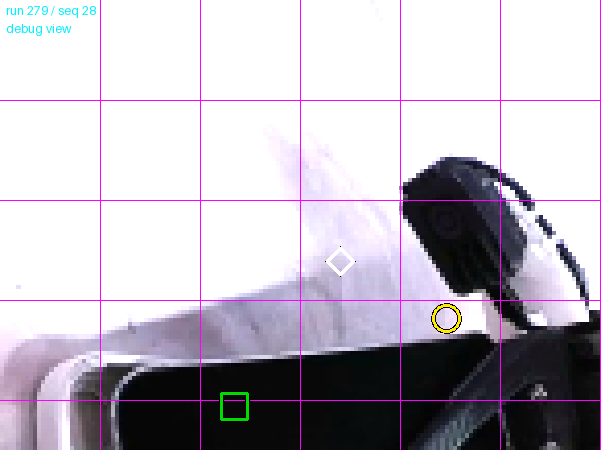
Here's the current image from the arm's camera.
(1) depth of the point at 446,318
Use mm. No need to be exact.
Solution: 428
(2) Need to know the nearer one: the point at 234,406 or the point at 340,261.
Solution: point at 234,406
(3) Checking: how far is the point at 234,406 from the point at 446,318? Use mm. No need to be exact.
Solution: 329
